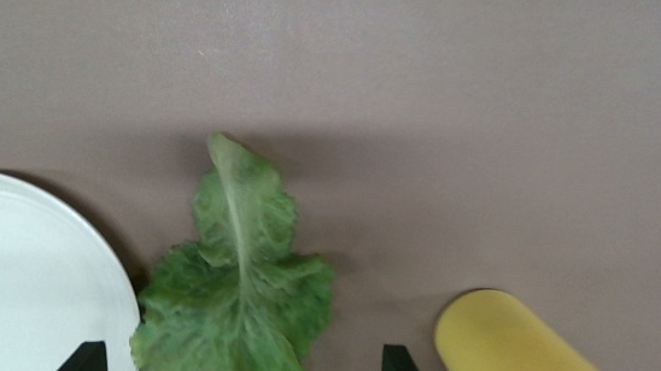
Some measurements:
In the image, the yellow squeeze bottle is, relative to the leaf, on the right.
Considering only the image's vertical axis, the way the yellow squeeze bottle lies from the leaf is down.
